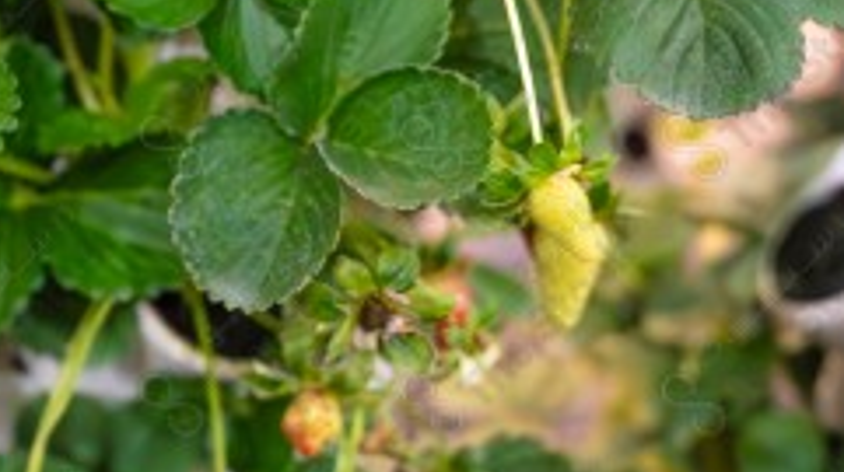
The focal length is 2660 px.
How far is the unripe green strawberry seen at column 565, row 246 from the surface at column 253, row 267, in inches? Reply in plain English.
A string stretched from the unripe green strawberry seen at column 565, row 246 to the surface at column 253, row 267 would measure 2.9 inches.

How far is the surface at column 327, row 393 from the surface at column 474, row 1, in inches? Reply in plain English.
A string stretched from the surface at column 327, row 393 to the surface at column 474, row 1 would measure 5.1 inches.

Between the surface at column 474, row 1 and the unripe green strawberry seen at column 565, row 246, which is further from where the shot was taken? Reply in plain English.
When the unripe green strawberry seen at column 565, row 246 and the surface at column 474, row 1 are compared by camera distance, the farther is the surface at column 474, row 1.

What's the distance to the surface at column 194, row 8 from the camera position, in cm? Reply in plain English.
The camera sees the surface at column 194, row 8 at a depth of 68.7 centimeters.

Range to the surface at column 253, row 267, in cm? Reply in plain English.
From where the picture was taken, the surface at column 253, row 267 is about 64.6 centimeters away.

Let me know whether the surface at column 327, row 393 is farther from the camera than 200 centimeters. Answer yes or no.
no

